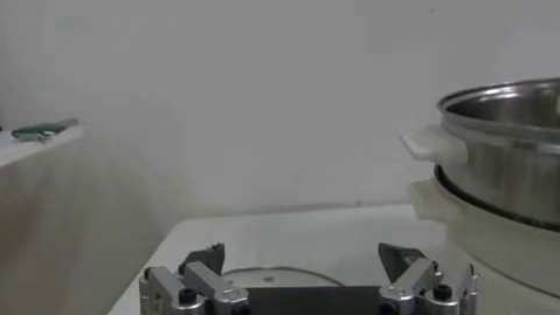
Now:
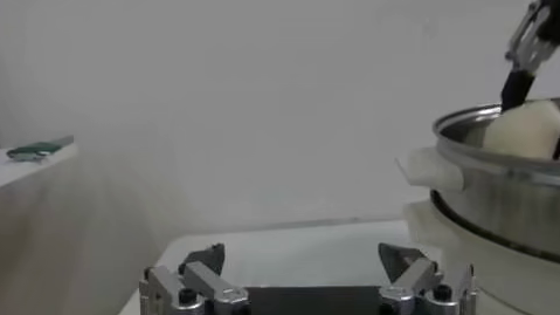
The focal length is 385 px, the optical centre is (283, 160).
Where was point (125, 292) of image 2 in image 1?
[125, 277]
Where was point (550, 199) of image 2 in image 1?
[555, 169]
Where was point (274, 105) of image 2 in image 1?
[277, 88]
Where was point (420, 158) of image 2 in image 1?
[424, 134]
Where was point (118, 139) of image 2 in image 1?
[122, 122]
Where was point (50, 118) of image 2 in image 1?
[54, 101]
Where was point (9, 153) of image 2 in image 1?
[14, 133]
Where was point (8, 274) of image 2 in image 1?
[14, 256]
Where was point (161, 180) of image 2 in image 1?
[165, 163]
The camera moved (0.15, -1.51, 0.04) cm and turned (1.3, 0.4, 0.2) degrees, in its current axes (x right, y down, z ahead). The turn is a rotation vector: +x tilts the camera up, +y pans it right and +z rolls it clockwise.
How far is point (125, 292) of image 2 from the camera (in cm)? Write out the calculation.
Match in image 1: (125, 277)
Lens distortion: small
With the camera's turn undone = (125, 277) rotated by (-1.3, -0.4, -0.2) degrees = (121, 288)
Disparity in x = 121 - 125 = -4 px, too small to triangulate
Depth by eye ≈ 78.5 cm
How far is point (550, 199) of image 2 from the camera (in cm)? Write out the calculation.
Match in image 1: (555, 169)
Lens distortion: small
With the camera's turn undone = (555, 169) rotated by (-1.3, -0.4, -0.2) degrees = (551, 177)
Disparity in y = 177 - 199 = -22 px
Pixels from centre = 177 - 160 = 17 px
Depth = (focal length * move down - pixels from centre * move ahead) / disparity = (385 * (-1.51) - 17 * 0.04) / (-22) = (-581.35 - 0.68) / (-22) = -582.03 / (-22) = 26.5 cm
